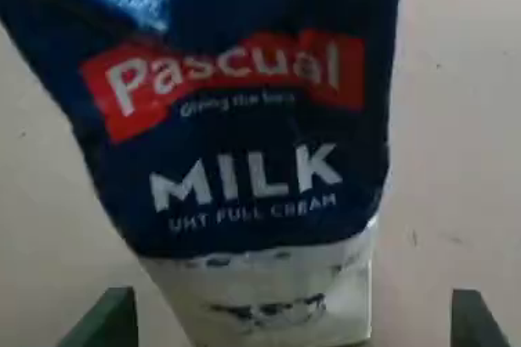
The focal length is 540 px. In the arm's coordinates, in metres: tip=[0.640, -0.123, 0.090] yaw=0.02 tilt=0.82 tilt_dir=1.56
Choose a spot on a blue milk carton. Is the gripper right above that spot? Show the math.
Blue milk carton: at (228, 91)
Where the gripper would land: (298, 294)
Gap right in the image ≈ -0.014 m
Gap up in the image ≈ 0.014 m
Image right, in the arm's axes = (cos(yaw), sin(yaw)) = (cos(0.02), sin(0.02)) = (1.000, 0.020)
Image up, in the arm's axes = (-sin(yaw), cos(yaw)) = (-0.020, 1.000)
Move = gap right × image right + gap up × image up = -0.014 × (1.000, 0.020) + 0.014 × (-0.020, 1.000) = (-0.014, 0.014) m
New position = tip + move = (0.640, -0.123) + (-0.014, 0.014) = (0.626, -0.109) m
Distance to move = √((-0.014)² + 0.014²) = 0.01980 m
Lined up (within 0.02 m)? 0.01980 < 0.02, so yes
